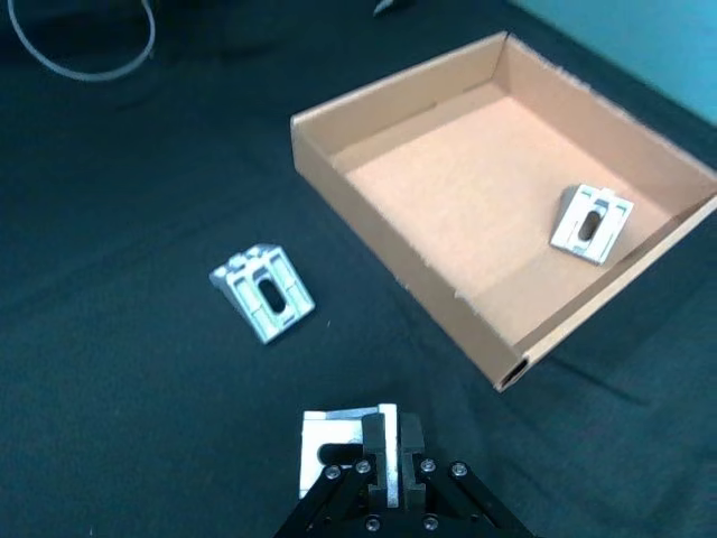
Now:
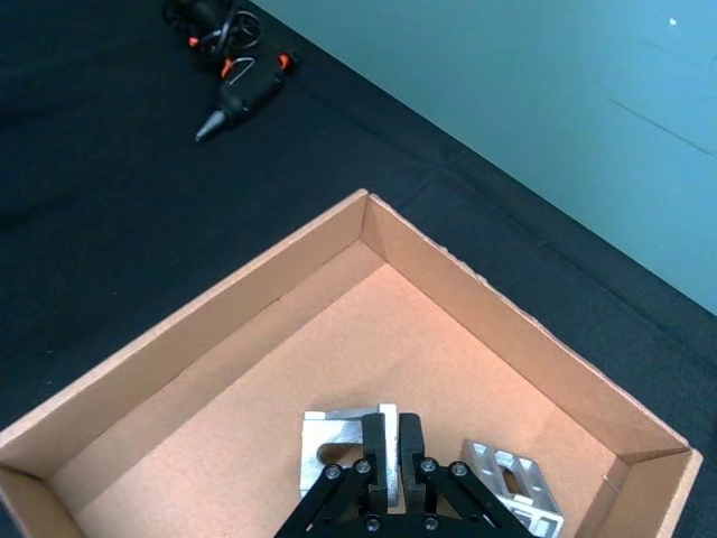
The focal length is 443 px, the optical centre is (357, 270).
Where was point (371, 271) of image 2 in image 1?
[497, 100]
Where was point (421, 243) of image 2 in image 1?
[542, 71]
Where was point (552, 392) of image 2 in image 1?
[628, 174]
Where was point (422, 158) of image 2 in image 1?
[538, 41]
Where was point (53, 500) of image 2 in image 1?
[311, 175]
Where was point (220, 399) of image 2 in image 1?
[401, 149]
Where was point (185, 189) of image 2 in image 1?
[367, 44]
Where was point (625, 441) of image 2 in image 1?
[680, 199]
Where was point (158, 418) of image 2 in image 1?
[364, 152]
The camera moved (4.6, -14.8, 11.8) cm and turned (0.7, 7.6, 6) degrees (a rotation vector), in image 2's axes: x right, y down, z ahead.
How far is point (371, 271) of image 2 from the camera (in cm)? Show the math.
In image 1: (497, 100)
Lens distortion: small
With the camera's turn undone = (497, 100) rotated by (-0.7, -7.6, -6) degrees = (417, 101)
Parallax in y = 101 - 271 = -170 px
Pixels from centre = 101 - 270 = -169 px
Depth = (focal length · move down - pixels from centre · move ahead) / parallax = (443 · (-14.8) - (-169) · 11.8) / (-170) = (-6556.4 - (-1994.2)) / (-170) = -4562.2 / (-170) = 26.8 cm
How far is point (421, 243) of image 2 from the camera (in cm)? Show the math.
In image 1: (542, 71)
Lens distortion: small
With the camera's turn undone = (542, 71) rotated by (-0.7, -7.6, -6) degrees = (455, 71)
Parallax in y = 71 - 243 = -172 px
Pixels from centre = 71 - 270 = -199 px
Depth = (focal length · move down - pixels from centre · move ahead) / parallax = (443 · (-14.8) - (-199) · 11.8) / (-172) = (-6556.4 - (-2348.2)) / (-172) = -4208.2 / (-172) = 24.5 cm
